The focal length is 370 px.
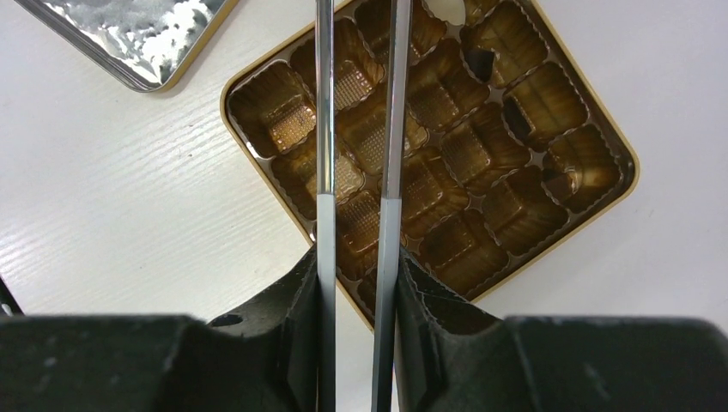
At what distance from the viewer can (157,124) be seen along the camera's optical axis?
0.26 m

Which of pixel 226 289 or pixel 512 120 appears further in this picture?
pixel 226 289

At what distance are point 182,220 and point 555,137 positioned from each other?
25.0cm

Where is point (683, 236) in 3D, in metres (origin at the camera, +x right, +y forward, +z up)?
(0.234, 0.268, -0.021)

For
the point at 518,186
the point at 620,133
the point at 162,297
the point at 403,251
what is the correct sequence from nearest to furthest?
the point at 403,251 < the point at 620,133 < the point at 518,186 < the point at 162,297

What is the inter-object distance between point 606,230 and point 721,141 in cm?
10.4

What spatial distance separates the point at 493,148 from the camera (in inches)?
8.82

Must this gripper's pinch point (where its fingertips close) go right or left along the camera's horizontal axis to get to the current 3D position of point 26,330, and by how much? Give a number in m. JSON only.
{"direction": "left", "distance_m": 0.029}

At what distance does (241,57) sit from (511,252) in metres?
0.22

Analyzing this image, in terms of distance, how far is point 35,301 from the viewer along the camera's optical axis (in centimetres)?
26.2

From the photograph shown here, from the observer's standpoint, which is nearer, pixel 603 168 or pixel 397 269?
pixel 397 269

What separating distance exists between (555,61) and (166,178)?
261 millimetres

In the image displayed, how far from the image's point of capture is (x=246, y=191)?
0.857ft

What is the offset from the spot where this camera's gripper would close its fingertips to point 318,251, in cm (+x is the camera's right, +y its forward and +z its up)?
(-1.1, -4.4, 0.4)

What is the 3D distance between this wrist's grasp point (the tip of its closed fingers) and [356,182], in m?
0.11

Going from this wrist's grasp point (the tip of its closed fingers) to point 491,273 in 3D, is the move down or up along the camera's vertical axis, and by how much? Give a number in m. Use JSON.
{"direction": "down", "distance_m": 0.022}

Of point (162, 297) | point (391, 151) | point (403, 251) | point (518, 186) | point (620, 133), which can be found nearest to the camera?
point (391, 151)

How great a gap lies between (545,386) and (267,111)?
0.782 ft

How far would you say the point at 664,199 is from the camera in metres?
0.27

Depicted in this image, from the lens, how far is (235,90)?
8.09 inches

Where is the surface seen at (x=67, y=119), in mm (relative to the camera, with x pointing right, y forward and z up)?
(-206, 257, 61)

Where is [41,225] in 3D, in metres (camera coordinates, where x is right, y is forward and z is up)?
(-0.226, 0.260, -0.013)

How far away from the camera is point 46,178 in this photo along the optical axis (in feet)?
0.85

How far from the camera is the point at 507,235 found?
24.2cm

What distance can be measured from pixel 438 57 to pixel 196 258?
0.687 feet

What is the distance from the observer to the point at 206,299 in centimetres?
26.4

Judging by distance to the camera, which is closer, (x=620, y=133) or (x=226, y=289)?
(x=620, y=133)
